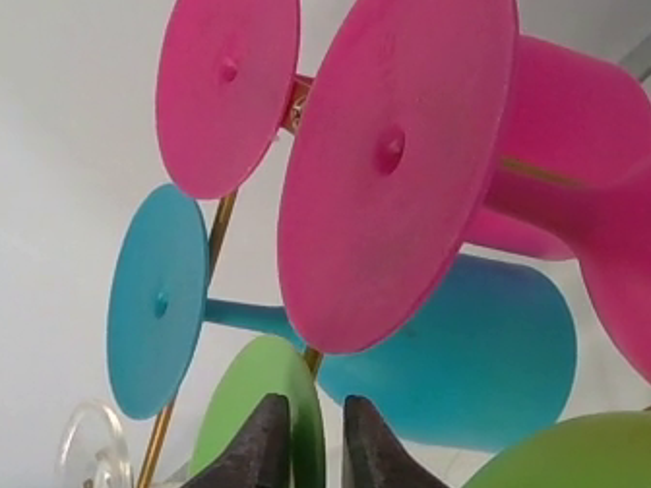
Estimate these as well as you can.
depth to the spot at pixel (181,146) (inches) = 9
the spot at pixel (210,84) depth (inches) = 9
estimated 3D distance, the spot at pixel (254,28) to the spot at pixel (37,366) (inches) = 24
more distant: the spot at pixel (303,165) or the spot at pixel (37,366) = spot at pixel (37,366)
